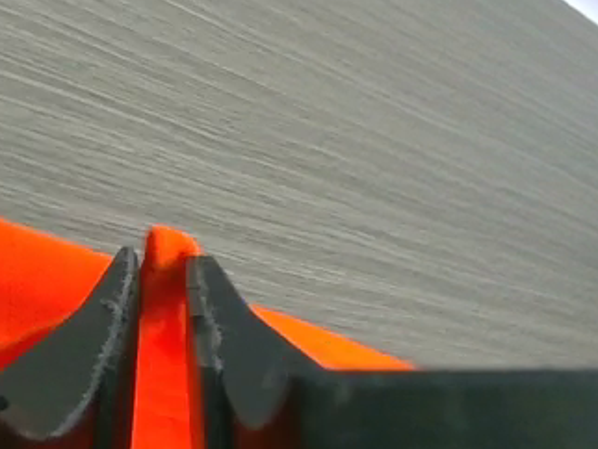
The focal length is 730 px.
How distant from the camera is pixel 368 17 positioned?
0.427 meters

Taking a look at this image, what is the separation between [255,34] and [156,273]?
226 millimetres

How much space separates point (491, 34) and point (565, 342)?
22.4 cm

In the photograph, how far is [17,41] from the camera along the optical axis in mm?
248

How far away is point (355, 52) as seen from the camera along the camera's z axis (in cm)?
40.2

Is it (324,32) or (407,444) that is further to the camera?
(324,32)

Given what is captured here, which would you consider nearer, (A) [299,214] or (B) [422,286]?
(A) [299,214]

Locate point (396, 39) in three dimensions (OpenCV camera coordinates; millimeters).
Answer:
(57, -110, 440)

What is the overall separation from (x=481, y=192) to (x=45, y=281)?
29.5 centimetres

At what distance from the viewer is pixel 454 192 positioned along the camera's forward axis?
418 millimetres

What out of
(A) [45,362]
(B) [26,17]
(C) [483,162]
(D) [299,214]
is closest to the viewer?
(A) [45,362]

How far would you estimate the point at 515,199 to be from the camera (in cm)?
46.4

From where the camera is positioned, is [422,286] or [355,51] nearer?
[422,286]

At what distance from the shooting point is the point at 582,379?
0.124ft

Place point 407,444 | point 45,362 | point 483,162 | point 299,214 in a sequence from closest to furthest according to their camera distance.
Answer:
1. point 407,444
2. point 45,362
3. point 299,214
4. point 483,162

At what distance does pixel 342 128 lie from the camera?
367 millimetres

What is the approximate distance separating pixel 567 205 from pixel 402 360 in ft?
0.771

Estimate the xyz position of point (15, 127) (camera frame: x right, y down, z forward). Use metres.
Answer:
(-0.096, -0.033, 0.235)

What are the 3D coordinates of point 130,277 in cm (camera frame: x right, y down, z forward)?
(-3.0, 0.9, 12.7)

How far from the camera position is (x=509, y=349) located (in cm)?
39.7

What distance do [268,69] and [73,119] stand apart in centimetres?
11.8

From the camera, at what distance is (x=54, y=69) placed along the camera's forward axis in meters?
0.256

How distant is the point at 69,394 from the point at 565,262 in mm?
444
